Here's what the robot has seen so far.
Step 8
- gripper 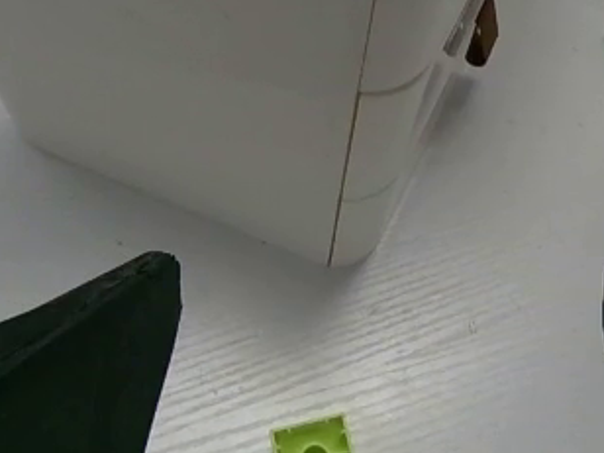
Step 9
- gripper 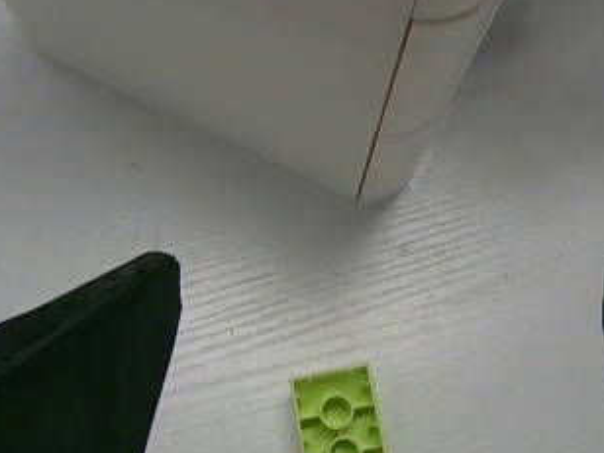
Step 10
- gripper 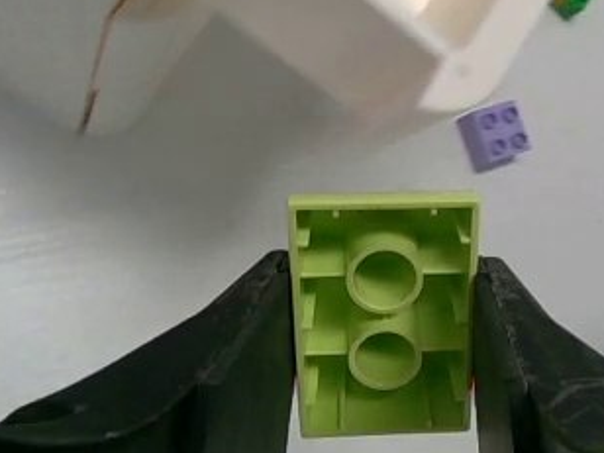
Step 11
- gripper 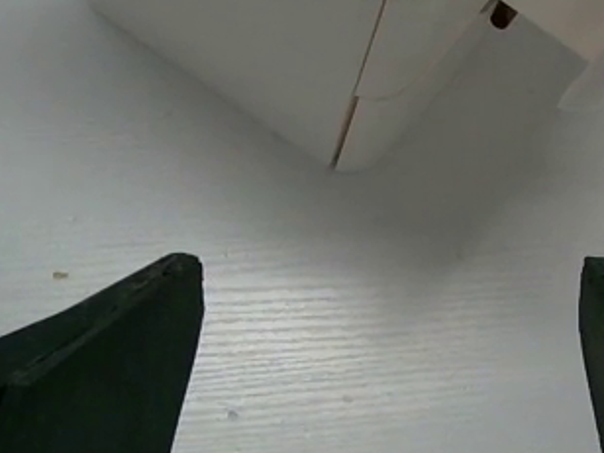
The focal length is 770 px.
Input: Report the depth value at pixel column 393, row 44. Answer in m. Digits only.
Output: 0.315
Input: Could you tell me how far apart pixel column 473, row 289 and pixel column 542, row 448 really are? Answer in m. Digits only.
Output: 0.087
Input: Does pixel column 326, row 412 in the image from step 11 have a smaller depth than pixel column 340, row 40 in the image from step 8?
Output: no
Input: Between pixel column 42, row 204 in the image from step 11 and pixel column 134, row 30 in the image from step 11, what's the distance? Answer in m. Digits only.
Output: 0.107
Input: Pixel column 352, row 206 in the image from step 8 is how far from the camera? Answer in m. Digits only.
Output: 0.325
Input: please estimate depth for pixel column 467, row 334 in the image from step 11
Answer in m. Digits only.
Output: 0.395
